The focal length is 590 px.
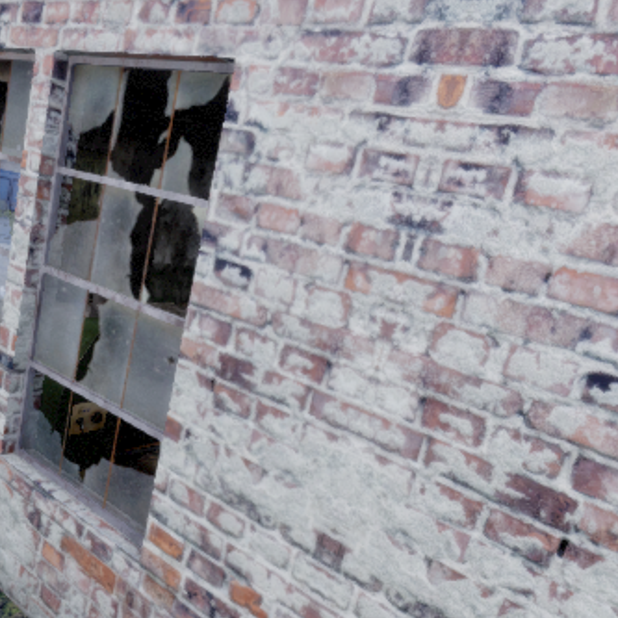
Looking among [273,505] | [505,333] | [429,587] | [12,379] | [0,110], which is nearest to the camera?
[505,333]

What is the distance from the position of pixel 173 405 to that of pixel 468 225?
204 cm

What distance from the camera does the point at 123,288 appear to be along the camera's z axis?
27.7 feet

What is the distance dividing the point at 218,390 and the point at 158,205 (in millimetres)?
5778

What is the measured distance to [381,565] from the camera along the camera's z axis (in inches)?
113

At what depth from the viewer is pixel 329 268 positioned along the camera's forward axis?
9.88 feet

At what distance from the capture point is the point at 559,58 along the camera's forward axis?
8.06ft

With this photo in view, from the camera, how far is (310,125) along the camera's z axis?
307cm

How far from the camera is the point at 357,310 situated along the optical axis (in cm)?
293

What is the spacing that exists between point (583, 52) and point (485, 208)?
2.19ft

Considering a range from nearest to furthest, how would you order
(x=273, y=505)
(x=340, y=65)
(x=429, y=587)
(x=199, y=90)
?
(x=429, y=587) < (x=340, y=65) < (x=273, y=505) < (x=199, y=90)

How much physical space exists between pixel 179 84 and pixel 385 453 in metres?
5.41

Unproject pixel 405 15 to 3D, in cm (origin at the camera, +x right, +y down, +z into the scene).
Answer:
(43, -133, 280)

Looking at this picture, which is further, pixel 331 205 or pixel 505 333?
pixel 331 205

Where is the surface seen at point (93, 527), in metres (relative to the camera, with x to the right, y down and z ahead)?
(-1.52, 1.55, 4.03)

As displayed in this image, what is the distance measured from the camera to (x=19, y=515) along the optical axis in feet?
14.9

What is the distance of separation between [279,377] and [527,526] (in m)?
1.37

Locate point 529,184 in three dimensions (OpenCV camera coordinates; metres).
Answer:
(0.89, -0.50, 2.51)

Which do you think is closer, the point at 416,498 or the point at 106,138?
the point at 416,498

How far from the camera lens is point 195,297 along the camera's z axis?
3.50 meters

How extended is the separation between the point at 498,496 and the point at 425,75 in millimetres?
1879

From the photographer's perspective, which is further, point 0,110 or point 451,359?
point 0,110

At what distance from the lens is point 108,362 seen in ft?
18.3
